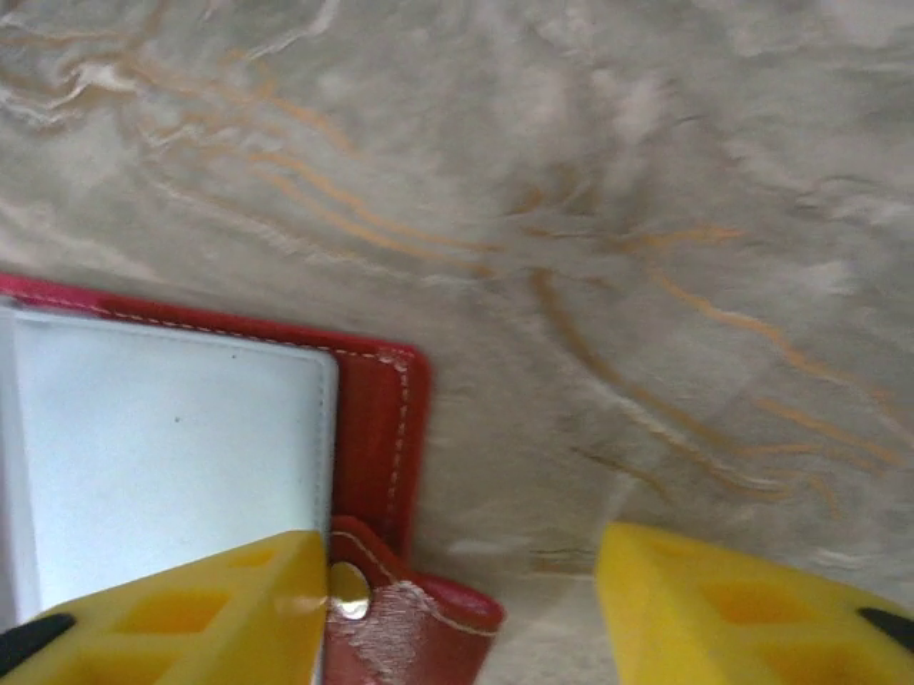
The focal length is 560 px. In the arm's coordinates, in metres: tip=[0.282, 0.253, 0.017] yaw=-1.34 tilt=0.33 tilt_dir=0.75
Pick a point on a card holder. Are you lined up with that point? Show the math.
Card holder: pixel (163, 448)
Where the gripper would land: (468, 542)
Offset right in the picture ~ -0.054 m
Offset up in the picture ~ 0.017 m
Picture right, in the arm's axes = (cos(yaw), sin(yaw)) = (cos(-1.34), sin(-1.34)) = (0.229, -0.973)
Picture up, in the arm's axes = (-sin(yaw), cos(yaw)) = (0.973, 0.229)
Move = offset right * picture right + offset up * picture up = -0.054 * (0.229, -0.973) + 0.017 * (0.973, 0.229) = (0.004, 0.056) m
Goal = tip + move = (0.282, 0.253) + (0.004, 0.056) = (0.286, 0.309) m
Distance to move = sqrt(0.004**2 + 0.056**2) = 0.056 m
Lined up (within 0.02 m)? 0.056 >= 0.02, so no
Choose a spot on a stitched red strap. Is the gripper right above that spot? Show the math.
Stitched red strap: pixel (426, 631)
Where the gripper would land: (468, 542)
Offset right in the picture ~ -0.008 m
Offset up in the picture ~ -0.016 m
Picture right, in the arm's axes = (cos(yaw), sin(yaw)) = (cos(-1.34), sin(-1.34)) = (0.229, -0.973)
Picture up, in the arm's axes = (-sin(yaw), cos(yaw)) = (0.973, 0.229)
Move = offset right * picture right + offset up * picture up = -0.008 * (0.229, -0.973) + (-0.016) * (0.973, 0.229) = (-0.017, 0.004) m
Goal = tip + move = (0.282, 0.253) + (-0.017, 0.004) = (0.265, 0.257) m
Distance to move = sqrt((-0.017)**2 + 0.004**2) = 0.017 m
Lined up (within 0.02 m)? 0.017 < 0.02, so yes
